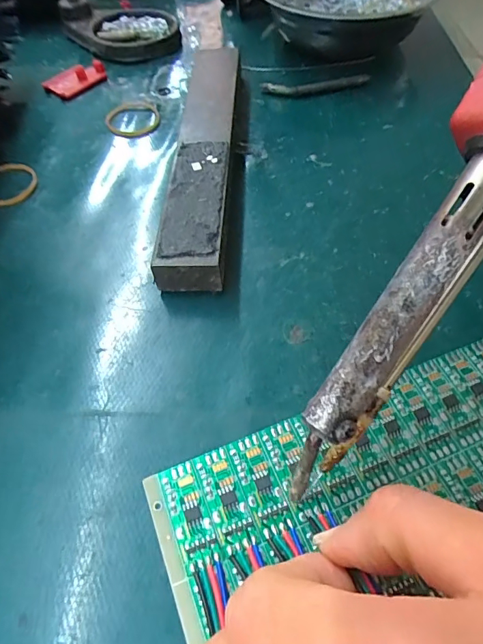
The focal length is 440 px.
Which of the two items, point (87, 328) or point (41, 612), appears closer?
point (41, 612)

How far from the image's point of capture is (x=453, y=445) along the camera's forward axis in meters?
0.148

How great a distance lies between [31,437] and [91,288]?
0.070 m

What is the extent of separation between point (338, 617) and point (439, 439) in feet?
0.301

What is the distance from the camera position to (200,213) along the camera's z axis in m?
0.194

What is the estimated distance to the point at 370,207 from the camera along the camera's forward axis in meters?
0.219

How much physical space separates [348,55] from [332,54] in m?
0.011

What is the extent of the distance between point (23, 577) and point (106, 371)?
7.1cm

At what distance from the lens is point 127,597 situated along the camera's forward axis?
0.422ft

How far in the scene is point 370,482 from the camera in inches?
5.61

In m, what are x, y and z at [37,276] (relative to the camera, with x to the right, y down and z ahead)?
(-0.095, -0.021, 0.205)

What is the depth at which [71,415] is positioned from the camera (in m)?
0.161

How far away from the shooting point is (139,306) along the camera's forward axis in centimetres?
19.0

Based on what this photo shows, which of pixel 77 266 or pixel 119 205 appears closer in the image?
pixel 77 266

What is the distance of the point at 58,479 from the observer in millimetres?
148

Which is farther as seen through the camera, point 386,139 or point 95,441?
point 386,139

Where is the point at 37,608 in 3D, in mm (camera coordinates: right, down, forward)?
(-59, 83, 127)

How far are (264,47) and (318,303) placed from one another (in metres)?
0.240

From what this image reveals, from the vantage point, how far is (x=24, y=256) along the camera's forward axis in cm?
21.1

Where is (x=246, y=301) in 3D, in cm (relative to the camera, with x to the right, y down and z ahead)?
(0.2, -0.9, 18.9)

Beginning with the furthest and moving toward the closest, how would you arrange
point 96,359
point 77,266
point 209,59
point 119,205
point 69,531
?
point 209,59, point 119,205, point 77,266, point 96,359, point 69,531

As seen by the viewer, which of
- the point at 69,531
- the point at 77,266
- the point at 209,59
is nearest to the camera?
the point at 69,531
